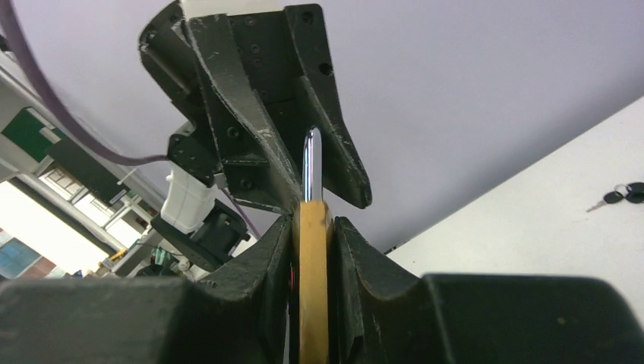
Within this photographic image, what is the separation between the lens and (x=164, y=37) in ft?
0.780

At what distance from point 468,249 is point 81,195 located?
2.947m

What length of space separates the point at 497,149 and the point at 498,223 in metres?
0.185

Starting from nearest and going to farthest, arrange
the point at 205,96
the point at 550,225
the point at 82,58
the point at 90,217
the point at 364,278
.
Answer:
the point at 364,278 < the point at 205,96 < the point at 550,225 < the point at 82,58 < the point at 90,217

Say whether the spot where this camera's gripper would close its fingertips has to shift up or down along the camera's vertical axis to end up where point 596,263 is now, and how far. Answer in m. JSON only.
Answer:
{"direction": "down", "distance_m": 0.103}

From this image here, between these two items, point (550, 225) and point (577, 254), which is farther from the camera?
point (550, 225)

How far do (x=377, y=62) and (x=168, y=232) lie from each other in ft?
1.617

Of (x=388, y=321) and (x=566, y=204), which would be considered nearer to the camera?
(x=388, y=321)

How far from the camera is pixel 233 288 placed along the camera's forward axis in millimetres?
69

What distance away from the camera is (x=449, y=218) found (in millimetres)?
760

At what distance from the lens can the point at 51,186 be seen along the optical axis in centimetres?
253.7

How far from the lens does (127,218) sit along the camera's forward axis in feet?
9.428

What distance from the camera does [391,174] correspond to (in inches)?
30.26

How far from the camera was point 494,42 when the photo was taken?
0.642 meters

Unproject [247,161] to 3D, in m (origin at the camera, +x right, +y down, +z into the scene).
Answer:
(-0.040, -0.011, 0.183)

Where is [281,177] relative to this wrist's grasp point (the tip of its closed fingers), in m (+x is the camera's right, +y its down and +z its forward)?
(-0.016, -0.021, 0.019)

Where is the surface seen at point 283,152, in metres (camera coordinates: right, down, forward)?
(-0.016, -0.013, 0.146)

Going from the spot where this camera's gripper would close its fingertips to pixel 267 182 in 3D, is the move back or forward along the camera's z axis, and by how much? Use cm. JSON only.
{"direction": "forward", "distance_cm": 3.3}

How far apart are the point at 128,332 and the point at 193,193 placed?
1.349 feet

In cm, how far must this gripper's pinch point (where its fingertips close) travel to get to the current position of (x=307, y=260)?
4.8

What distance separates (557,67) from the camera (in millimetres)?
664

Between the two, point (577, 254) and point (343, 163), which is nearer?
point (343, 163)

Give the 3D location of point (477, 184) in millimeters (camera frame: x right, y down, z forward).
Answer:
(375, 7, 781)

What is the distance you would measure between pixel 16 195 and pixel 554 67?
11.558 feet

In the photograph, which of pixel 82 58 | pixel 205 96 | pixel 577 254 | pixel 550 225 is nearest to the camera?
pixel 205 96

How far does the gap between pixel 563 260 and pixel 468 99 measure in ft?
1.160

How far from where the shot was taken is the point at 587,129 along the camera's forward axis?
72.2cm
